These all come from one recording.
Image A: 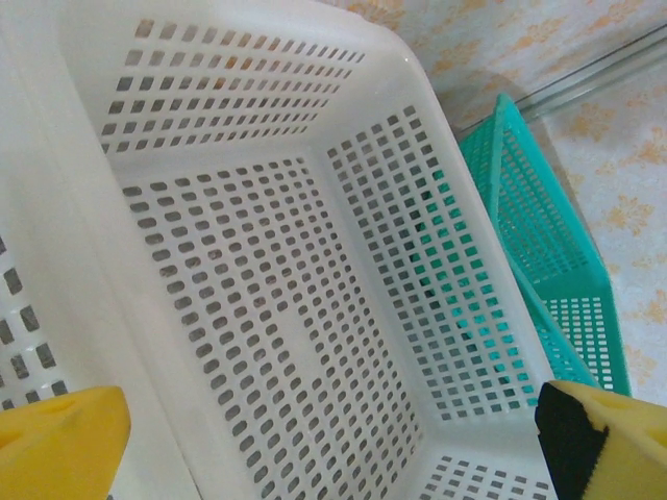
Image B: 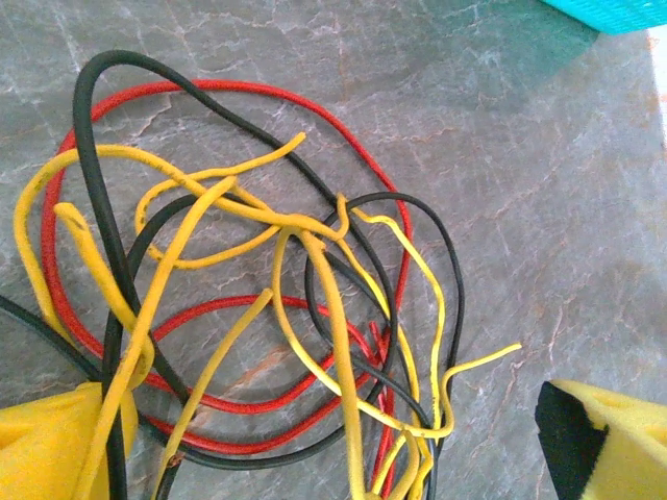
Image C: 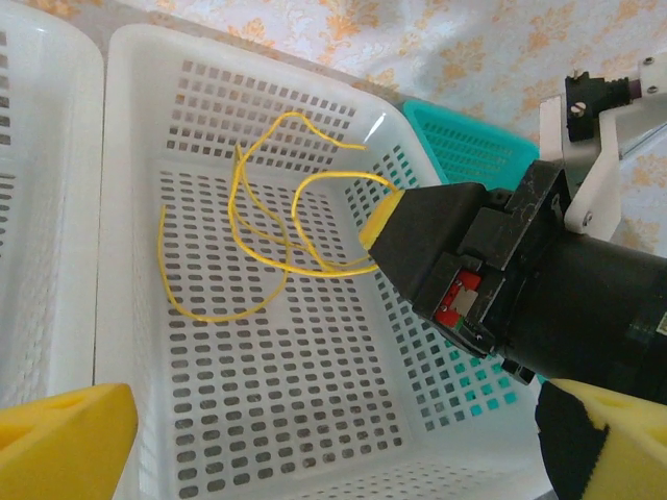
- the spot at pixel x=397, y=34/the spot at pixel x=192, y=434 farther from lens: the spot at pixel x=397, y=34
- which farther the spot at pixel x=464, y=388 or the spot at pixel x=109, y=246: the spot at pixel x=464, y=388
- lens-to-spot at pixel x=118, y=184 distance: 20.9 cm
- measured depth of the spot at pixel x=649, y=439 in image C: 6.5 cm
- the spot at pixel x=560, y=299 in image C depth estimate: 13.4 cm
